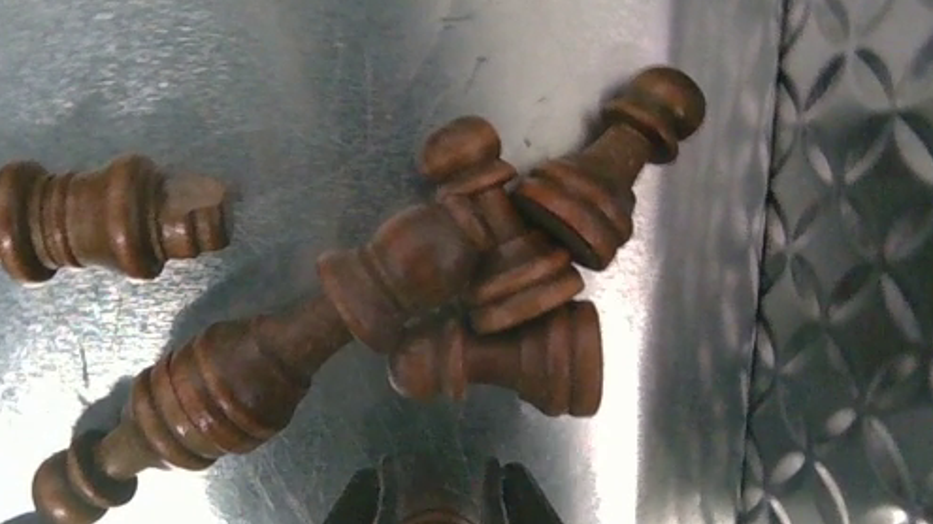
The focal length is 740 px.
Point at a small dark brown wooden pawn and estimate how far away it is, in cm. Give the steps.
Location: (549, 360)
Opposite edges: (391, 359), (602, 359)
Size in pixels = 602 − 391 = 211 px
Real size ≈ 2.7 cm
Depth = focal length × real size / size in pixels = 740 × 2.7 / 211 = 9.5 cm
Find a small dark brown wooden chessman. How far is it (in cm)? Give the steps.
Location: (121, 215)
Opposite edges: (23, 163), (26, 279)
Size in pixels = √((26 − 23)² + (279 − 163)²) = 116 px
Real size ≈ 1.4 cm
Depth = focal length × real size / size in pixels = 740 × 1.4 / 116 = 8.9 cm
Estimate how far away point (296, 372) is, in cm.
9.3
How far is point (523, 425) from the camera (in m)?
0.110
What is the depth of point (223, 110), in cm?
10.3
